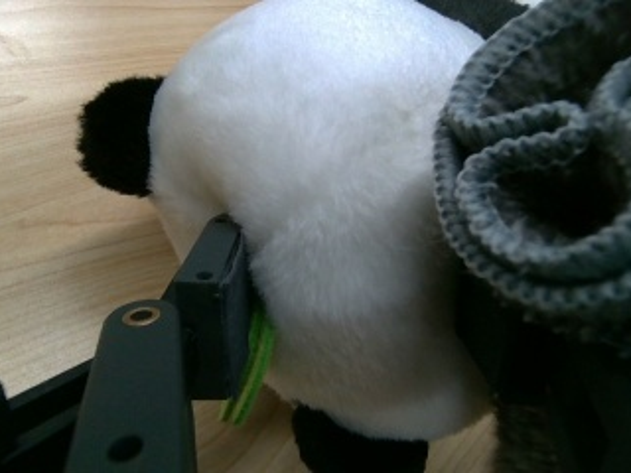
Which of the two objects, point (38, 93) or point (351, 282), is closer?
point (351, 282)

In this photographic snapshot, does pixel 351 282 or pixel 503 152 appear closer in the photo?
pixel 503 152

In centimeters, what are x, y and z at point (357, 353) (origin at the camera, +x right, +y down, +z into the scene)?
(0.9, 2.5, 9.1)

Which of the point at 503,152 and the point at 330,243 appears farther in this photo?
the point at 330,243

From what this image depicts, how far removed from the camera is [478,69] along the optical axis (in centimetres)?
7.1

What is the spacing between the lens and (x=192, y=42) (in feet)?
0.782

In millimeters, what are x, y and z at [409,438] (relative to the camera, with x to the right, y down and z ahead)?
(20, 44, 94)

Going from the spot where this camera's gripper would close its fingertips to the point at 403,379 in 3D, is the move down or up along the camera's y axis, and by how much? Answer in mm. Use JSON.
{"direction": "down", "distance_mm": 26}

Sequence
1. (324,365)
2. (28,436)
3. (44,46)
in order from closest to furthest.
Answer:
(28,436), (324,365), (44,46)

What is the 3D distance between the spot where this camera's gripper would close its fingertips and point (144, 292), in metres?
0.081

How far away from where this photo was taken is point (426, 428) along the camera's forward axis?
0.095 m

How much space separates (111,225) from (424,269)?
12.8 cm

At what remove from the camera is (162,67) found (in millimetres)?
218

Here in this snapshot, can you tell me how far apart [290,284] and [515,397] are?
0.149 feet

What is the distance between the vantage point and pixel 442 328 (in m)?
0.086

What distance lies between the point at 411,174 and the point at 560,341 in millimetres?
44

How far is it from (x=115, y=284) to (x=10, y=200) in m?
0.049

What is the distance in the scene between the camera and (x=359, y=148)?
0.323ft

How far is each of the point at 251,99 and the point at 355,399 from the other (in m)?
0.069

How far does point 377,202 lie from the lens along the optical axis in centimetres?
9.4

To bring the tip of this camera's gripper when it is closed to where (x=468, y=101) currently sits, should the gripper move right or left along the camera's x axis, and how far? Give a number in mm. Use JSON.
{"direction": "right", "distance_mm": 18}

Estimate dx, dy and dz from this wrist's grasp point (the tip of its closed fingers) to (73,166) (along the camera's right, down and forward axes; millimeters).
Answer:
(-104, -36, 54)

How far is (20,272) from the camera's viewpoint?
0.459 ft

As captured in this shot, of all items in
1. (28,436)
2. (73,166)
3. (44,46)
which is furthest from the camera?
(44,46)

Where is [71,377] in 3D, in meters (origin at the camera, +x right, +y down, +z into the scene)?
(-0.042, 0.024, 0.072)

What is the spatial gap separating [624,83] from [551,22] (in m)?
0.016

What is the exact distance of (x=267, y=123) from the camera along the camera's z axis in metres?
0.090
